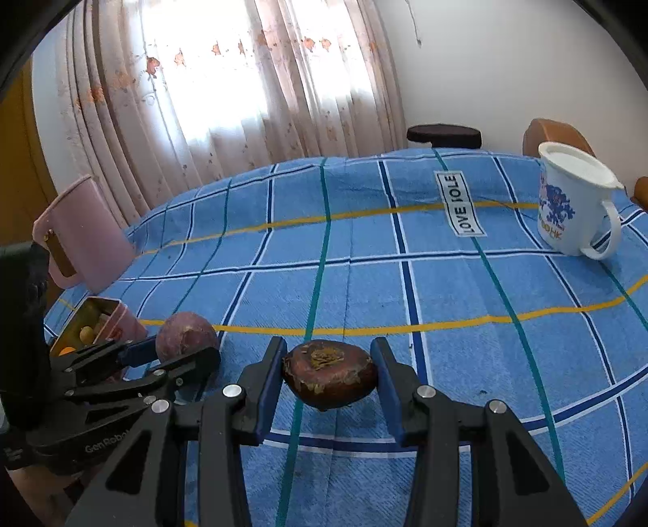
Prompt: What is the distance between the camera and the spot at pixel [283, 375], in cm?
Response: 10.2 centimetres.

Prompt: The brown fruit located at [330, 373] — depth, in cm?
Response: 9.5 centimetres.

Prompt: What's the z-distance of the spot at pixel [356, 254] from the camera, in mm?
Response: 234 millimetres.

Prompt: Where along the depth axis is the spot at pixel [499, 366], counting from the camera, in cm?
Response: 11.7 centimetres.

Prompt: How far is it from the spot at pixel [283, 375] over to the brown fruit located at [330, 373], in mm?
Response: 22 millimetres.

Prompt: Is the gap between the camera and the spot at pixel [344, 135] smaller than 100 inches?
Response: Yes.

